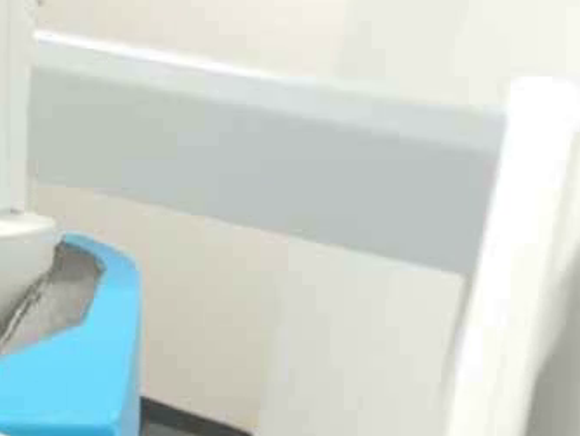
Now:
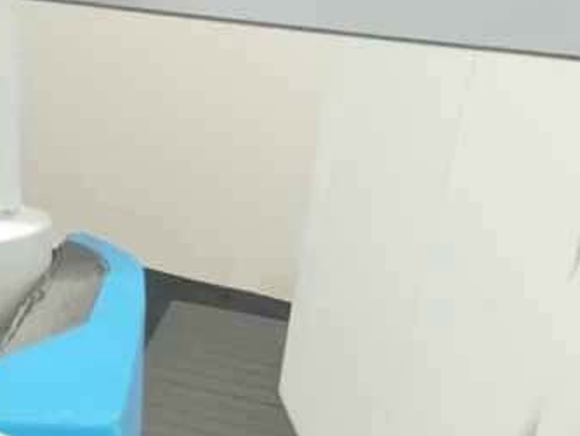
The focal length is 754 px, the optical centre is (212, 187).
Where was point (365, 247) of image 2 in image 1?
[317, 386]
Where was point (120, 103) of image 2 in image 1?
[116, 230]
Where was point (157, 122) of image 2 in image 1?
[147, 251]
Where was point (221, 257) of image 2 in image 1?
[195, 385]
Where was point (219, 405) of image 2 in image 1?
out of view
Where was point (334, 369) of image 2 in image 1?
out of view
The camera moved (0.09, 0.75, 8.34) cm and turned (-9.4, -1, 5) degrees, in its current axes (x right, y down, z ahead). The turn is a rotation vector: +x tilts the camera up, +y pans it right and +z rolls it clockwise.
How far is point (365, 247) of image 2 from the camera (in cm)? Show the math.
In image 1: (317, 386)
Lens distortion: small
Corrected for the turn = (317, 386) rotated by (9.4, 1, -5) degrees = (339, 248)
Shift in x = 339 − 365 = -26 px
Pixels from centre = 339 − 212 = 127 px
Depth = (focal length × move right − pixels from centre × move ahead) / shift = (754 × 0.09 − 127 × 8.34) / (-26) = (67.86 − 1059.18) / (-26) = -991.32 / (-26) = 38.1 cm
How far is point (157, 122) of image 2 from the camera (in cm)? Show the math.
In image 1: (147, 251)
Lens distortion: small
Corrected for the turn = (147, 251) rotated by (9.4, 1, -5) degrees = (161, 132)
Shift in y = 132 − 122 = 10 px
Pixels from centre = 132 − 187 = -55 px
Depth = (focal length × move down − pixels from centre × move ahead) / shift = (754 × 0.75 − (-55) × 8.34) / 10 = (565.5 − (-458.7)) / 10 = 1024.2 / 10 = 102.4 cm
